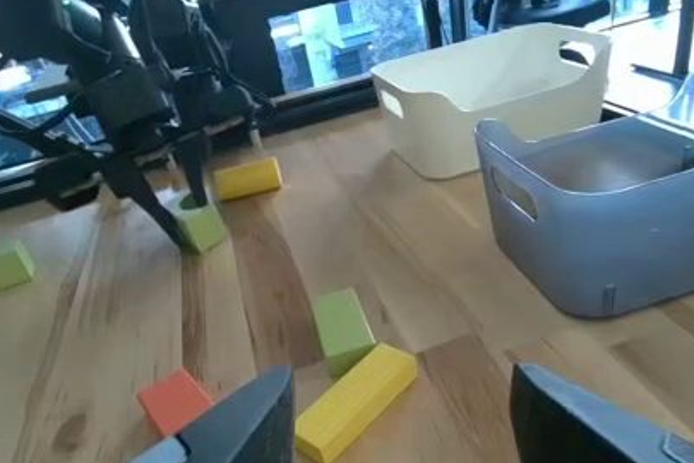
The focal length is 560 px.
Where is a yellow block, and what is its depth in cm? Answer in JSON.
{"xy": [364, 393], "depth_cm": 28.0}
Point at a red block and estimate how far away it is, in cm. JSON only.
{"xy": [177, 400], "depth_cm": 29.8}
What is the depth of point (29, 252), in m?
0.54
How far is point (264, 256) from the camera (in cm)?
44.7
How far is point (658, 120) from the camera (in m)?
0.41
